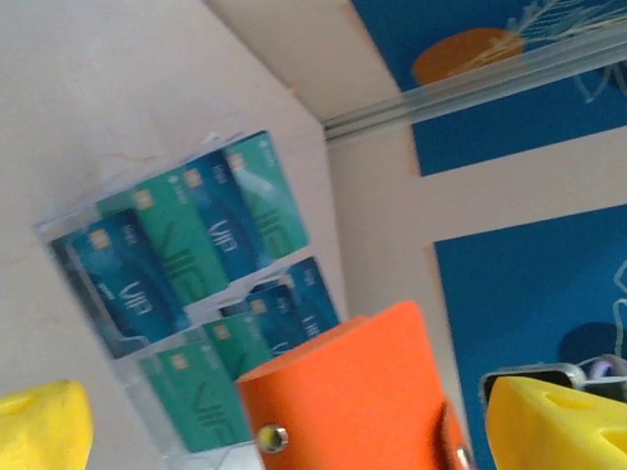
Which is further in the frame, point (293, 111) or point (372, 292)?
point (372, 292)

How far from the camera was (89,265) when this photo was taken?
0.288 meters

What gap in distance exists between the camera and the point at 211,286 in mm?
323

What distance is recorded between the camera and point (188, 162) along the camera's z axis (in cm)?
30.7

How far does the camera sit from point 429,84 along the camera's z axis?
2.680ft

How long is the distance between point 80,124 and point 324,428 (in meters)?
0.284

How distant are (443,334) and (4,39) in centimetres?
66.4

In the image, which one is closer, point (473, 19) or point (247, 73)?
point (247, 73)

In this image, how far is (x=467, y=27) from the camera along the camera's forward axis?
27.25 inches

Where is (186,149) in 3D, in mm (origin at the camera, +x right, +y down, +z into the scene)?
(-114, -76, 437)

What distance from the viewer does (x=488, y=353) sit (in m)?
0.730

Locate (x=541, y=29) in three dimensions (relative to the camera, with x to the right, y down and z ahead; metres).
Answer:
(0.327, -0.296, 0.723)

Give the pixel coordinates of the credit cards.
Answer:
(192, 245)

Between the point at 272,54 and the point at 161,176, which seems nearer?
the point at 161,176

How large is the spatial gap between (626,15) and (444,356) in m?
0.553

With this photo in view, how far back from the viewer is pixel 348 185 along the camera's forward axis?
0.869m

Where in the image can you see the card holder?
(368, 423)

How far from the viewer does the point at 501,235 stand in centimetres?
76.0

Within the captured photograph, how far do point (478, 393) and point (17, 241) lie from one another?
64.5 centimetres
